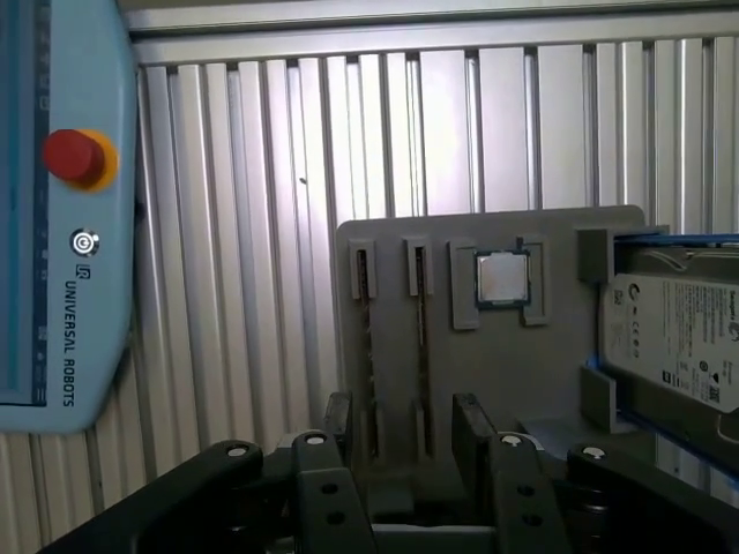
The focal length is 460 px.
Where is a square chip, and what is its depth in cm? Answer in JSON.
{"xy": [505, 278], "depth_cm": 29.4}
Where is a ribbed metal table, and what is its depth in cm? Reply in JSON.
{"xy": [255, 231], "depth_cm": 30.9}
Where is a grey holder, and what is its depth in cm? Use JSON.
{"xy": [543, 231], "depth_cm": 30.2}
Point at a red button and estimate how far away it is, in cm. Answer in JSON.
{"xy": [75, 156], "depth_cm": 25.2}
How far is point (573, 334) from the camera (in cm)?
30.8
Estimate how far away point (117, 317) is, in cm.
28.0
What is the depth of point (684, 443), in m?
0.230
